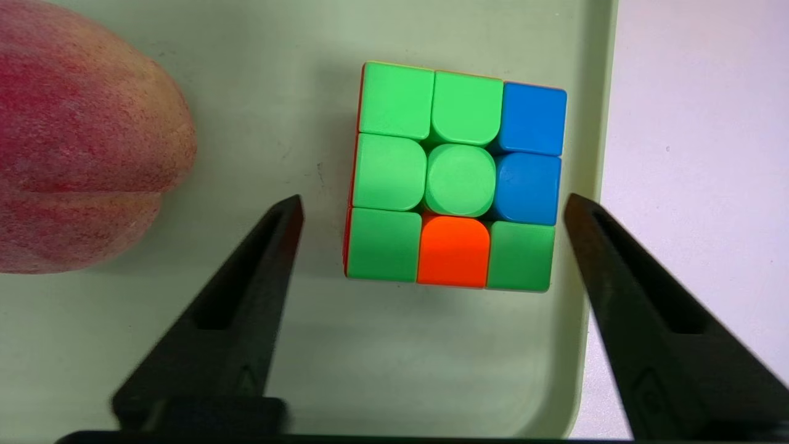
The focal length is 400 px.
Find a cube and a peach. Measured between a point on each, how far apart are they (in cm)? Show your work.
Cube: at (456, 176), depth ≈ 10.3 cm
Peach: at (81, 141), depth ≈ 8.6 cm
Offset in the image plane ≈ 8.4 cm
Depth offset = 10.3 - 8.6 = 1.7 cm
Distance = √(offset in the image plane² + depth offset²) = √(8.4² + 1.7²) = 8.6 cm
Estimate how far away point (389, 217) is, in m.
0.101
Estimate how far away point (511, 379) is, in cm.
16.5
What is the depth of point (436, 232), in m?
0.103
